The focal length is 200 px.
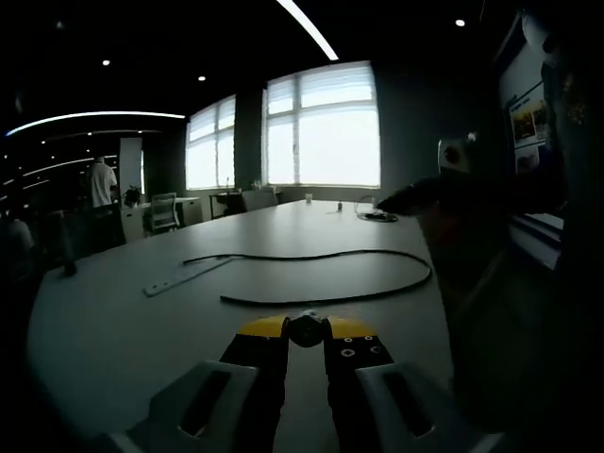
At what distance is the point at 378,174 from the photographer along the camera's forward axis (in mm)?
2291

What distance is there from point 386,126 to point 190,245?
2.351m

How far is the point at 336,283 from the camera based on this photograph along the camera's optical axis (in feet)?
1.446

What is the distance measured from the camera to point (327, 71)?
2253 millimetres

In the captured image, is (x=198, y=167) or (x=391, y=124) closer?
(x=391, y=124)

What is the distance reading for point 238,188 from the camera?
3477mm

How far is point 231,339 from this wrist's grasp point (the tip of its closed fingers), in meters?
0.221

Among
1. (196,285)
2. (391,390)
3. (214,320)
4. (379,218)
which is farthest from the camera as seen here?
(379,218)

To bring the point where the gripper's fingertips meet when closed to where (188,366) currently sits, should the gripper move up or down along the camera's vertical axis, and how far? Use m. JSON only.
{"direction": "down", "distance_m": 0.133}

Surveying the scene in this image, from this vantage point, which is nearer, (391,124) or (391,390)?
(391,390)

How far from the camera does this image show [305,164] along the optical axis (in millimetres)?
2772

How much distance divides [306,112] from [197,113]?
329.5 cm

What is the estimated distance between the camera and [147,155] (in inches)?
193.26

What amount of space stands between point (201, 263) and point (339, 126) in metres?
2.492

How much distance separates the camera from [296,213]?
138.0 centimetres

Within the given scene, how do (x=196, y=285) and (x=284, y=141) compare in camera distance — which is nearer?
(x=196, y=285)

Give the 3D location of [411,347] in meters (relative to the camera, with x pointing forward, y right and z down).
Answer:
(0.226, 0.159, 0.177)

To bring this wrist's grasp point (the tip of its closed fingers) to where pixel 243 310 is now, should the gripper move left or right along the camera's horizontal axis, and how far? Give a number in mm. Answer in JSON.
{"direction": "left", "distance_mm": 118}

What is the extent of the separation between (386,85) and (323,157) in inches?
52.86

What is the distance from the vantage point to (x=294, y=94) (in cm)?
260.1

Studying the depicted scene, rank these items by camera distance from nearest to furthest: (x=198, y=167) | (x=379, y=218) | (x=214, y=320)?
(x=214, y=320)
(x=379, y=218)
(x=198, y=167)

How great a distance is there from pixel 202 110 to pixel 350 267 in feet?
16.932

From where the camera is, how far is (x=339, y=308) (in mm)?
349

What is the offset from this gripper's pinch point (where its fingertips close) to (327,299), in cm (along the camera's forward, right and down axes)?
(26.5, 4.1, 8.4)

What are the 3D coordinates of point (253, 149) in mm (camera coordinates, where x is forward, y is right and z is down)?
(3146, -872, -1343)

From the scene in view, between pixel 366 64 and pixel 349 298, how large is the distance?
295.7 centimetres

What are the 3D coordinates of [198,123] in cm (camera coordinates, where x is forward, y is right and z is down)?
(395.6, -262.8, -261.1)
